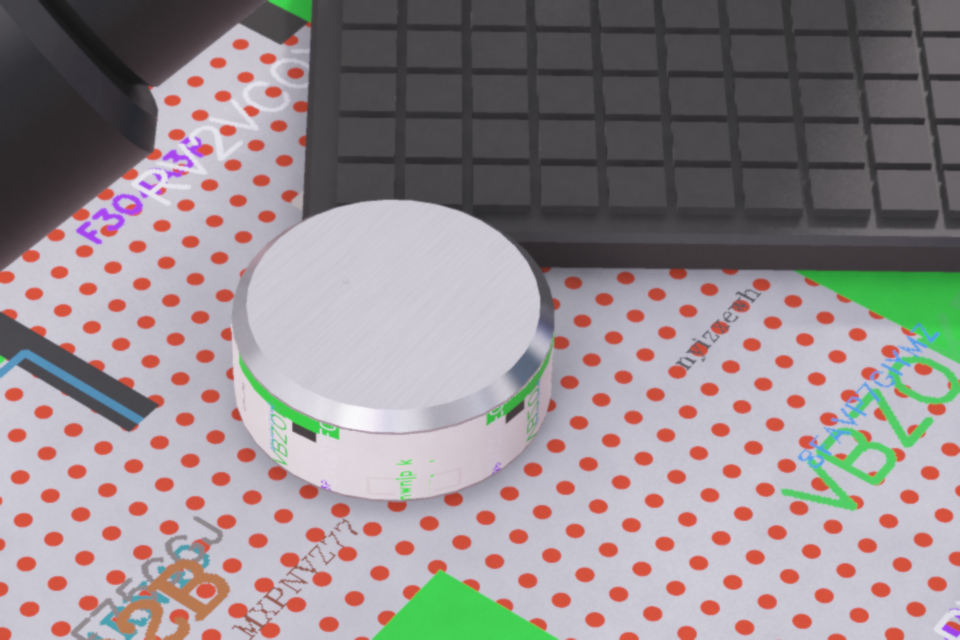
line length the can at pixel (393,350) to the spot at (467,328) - 2.1 cm
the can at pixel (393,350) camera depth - 84.6 cm
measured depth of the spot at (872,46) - 96.0 cm
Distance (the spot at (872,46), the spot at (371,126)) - 15.1 cm
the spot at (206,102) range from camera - 96.2 cm
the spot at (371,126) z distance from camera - 93.1 cm
